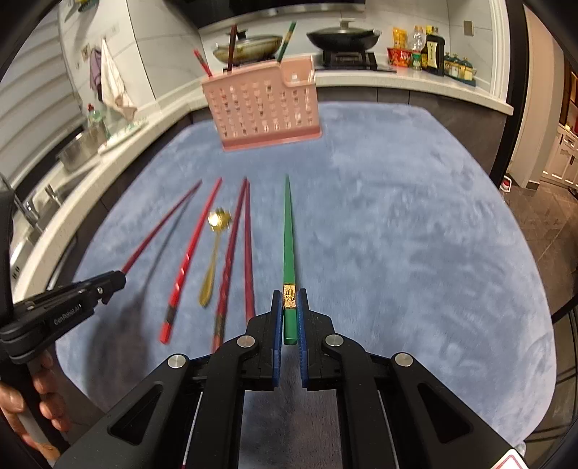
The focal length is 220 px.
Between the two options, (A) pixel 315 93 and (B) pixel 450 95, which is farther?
(B) pixel 450 95

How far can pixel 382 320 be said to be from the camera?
161 mm

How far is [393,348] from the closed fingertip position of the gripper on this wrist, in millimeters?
91

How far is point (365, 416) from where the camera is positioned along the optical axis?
4.3 centimetres

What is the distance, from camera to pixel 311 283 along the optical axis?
194mm

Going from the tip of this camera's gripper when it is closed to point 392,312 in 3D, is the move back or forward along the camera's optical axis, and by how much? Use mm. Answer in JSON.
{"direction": "forward", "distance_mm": 34}

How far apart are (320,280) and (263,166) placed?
0.687 feet

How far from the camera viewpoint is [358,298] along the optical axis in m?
0.18

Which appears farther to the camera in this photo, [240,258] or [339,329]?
[240,258]

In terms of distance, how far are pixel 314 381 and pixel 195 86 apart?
4.146ft

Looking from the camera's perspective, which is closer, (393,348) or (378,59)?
(393,348)

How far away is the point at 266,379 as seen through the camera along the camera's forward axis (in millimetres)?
63

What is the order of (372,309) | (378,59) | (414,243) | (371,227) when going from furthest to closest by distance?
(378,59) > (371,227) > (414,243) > (372,309)

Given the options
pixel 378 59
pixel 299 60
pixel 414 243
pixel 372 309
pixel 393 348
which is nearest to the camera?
pixel 393 348

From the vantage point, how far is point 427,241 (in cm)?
19.8

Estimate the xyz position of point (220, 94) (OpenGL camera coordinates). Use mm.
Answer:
(-114, 243, -294)

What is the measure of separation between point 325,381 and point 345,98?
0.80 metres

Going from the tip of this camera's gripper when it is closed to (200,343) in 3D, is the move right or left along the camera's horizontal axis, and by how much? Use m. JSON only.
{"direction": "left", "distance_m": 0.080}

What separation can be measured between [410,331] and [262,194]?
0.751ft

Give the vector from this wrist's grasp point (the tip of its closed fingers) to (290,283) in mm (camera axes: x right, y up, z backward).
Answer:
(-1, 11, -11)

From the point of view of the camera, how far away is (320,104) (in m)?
0.49

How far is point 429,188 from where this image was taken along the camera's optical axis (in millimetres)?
245

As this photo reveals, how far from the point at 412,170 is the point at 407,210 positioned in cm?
8.7

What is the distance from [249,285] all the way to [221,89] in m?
0.31

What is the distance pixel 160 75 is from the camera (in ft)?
2.03

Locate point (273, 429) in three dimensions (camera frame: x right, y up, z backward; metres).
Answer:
(-0.012, -0.135, -0.119)

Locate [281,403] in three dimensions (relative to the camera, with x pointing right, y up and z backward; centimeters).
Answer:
(-0.7, -11.8, -13.3)
